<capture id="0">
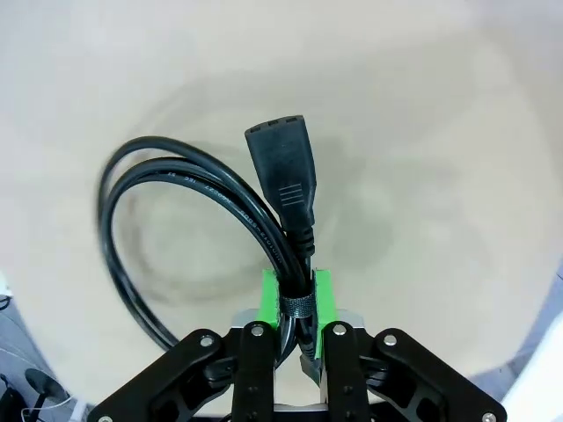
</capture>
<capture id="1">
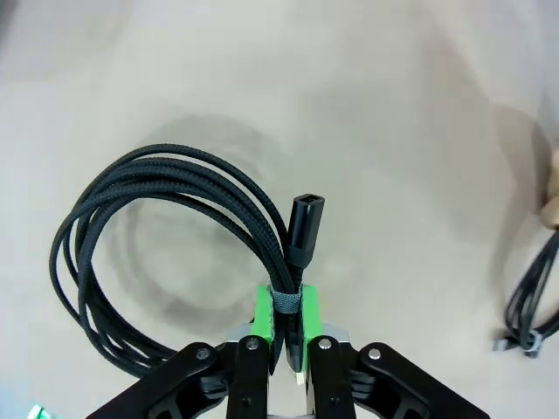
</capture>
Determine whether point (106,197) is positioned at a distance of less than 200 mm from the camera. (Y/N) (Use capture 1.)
Y
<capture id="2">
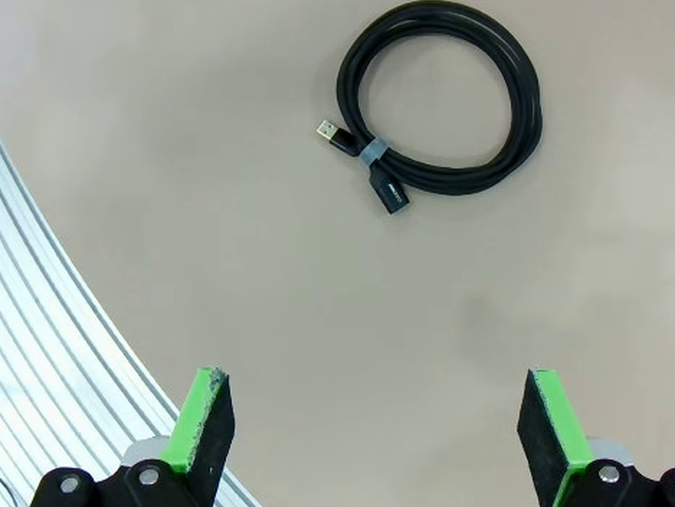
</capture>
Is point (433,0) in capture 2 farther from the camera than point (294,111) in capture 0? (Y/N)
Y
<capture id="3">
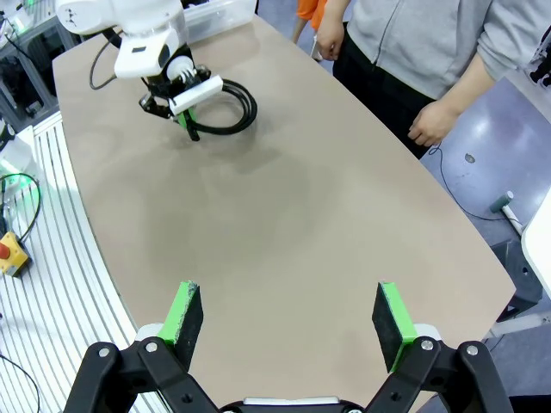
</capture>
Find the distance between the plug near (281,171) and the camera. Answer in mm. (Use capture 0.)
118 mm
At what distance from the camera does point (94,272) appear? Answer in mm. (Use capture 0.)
224 mm
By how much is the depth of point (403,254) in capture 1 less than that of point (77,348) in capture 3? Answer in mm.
322 mm
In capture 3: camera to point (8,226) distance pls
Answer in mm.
611 mm
